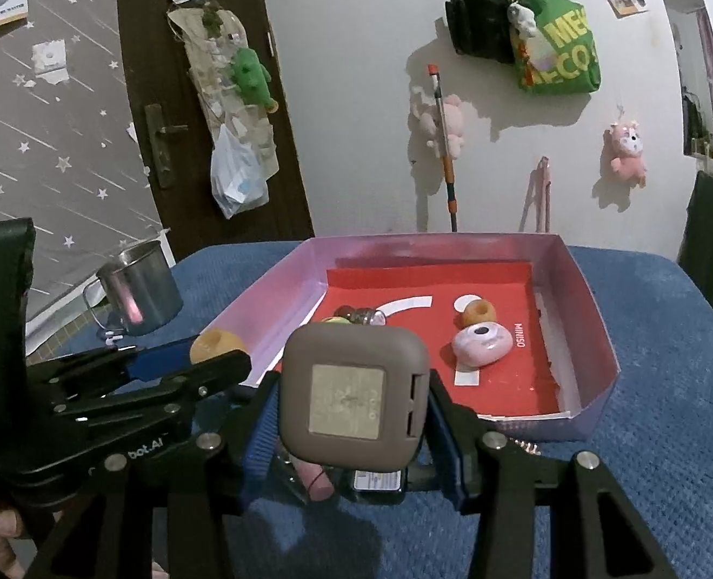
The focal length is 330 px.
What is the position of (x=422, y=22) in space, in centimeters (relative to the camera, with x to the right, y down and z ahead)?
(26.1, -102.3, 94.9)

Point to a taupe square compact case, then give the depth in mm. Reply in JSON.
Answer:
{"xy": [353, 400], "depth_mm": 97}

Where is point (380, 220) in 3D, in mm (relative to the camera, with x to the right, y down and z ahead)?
(108, -314, 1481)

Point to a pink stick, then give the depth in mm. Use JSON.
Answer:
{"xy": [315, 481], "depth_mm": 186}

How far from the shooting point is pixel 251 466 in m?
0.072

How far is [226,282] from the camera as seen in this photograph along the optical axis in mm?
531

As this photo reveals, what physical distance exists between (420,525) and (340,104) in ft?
4.710

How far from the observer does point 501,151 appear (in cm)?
112.4

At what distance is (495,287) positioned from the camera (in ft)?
1.191

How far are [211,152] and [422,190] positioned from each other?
84.6 cm

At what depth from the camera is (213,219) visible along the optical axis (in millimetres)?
1010

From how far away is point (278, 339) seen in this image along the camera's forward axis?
0.357 m

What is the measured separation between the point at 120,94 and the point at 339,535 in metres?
0.944

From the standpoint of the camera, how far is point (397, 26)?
990 mm

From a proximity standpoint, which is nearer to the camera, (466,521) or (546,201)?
(466,521)

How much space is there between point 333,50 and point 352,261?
1.196m

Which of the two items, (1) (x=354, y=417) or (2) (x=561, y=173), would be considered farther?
(2) (x=561, y=173)

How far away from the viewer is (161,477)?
0.063 m

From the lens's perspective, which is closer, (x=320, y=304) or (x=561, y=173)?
(x=320, y=304)
